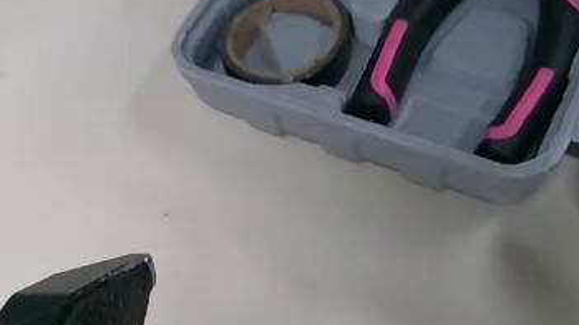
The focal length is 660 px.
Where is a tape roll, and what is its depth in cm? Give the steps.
Position in the image: (307, 2)
Edges: (221, 34), (351, 37)
Size in pixels = √((351 - 221)² + (37 - 34)²) = 130 px
True size ≈ 4.3 cm
Depth = focal length × true size / size in pixels = 660 × 4.3 / 130 = 21.8 cm
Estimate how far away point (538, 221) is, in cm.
17.9
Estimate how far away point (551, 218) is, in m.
0.179
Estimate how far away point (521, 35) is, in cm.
20.5
